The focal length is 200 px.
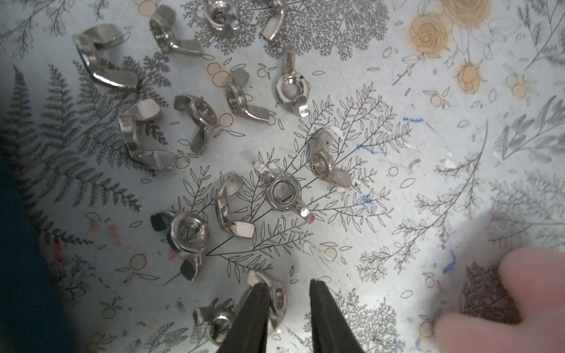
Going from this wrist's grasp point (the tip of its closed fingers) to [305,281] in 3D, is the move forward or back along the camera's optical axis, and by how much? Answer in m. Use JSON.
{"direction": "forward", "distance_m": 0.019}

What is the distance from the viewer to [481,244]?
4.94 inches

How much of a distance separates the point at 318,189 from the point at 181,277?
0.294ft

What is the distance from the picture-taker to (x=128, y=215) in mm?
109

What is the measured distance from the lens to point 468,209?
12.7cm

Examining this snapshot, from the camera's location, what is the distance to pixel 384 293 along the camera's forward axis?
0.118m

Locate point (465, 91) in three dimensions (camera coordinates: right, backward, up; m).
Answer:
(0.121, -0.133, 0.055)

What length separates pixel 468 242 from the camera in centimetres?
12.5

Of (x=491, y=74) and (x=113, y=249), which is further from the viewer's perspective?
(x=491, y=74)

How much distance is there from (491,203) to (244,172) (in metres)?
0.159

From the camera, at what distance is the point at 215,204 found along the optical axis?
106mm

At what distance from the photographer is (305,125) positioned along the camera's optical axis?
122 millimetres

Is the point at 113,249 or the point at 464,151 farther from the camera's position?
the point at 464,151

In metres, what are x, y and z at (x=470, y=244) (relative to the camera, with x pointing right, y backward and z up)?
(0.116, -0.125, -0.039)

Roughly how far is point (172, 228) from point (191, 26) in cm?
11.1

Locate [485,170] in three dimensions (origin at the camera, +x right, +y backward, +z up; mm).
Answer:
(131, -130, 5)

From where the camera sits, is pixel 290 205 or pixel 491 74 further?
pixel 491 74

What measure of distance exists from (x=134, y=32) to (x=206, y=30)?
0.041m

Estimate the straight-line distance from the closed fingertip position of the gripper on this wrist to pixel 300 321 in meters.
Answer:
0.032

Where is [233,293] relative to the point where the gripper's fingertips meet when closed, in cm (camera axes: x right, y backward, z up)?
(-2.9, -1.5, -1.0)

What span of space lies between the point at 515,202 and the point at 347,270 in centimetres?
12.0

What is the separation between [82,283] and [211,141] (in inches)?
3.80

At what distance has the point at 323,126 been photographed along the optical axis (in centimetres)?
12.3

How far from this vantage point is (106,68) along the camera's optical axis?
0.341 feet

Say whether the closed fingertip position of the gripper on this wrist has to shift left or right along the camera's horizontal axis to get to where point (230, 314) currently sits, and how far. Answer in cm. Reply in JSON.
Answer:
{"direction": "left", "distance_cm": 3.1}
